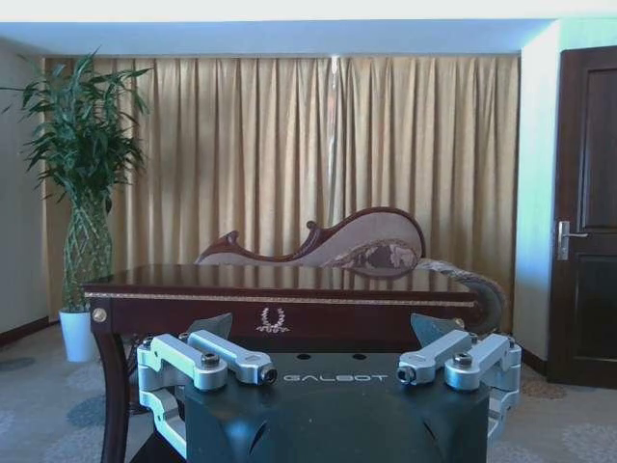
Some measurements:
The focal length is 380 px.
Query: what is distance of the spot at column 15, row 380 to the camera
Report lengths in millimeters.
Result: Roughly 2288 millimeters from the viewpoint.
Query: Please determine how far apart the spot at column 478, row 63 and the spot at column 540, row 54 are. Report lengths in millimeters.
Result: ~707 millimeters
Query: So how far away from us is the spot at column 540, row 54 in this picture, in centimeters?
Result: Maybe 252.3 centimeters.
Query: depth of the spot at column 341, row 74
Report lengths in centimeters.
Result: That's 320.3 centimeters.
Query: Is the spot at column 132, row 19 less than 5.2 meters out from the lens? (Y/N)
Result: Y
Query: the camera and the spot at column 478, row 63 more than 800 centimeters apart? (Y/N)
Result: N
